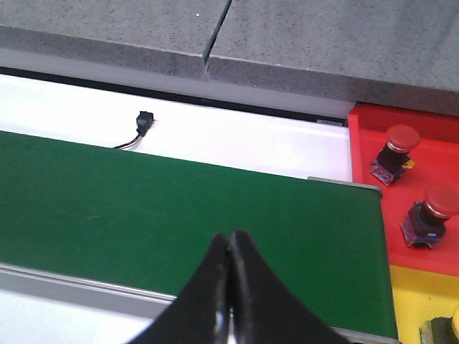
Vertical direction in the photo, the domed red button at [442, 197] to the yellow tray at [426, 295]: down.
In the image, the sideways direction away from the yellow tray at [426, 295] for the gripper is left.
To be horizontally centred in the photo, the domed red button at [442, 197] would need to move left.
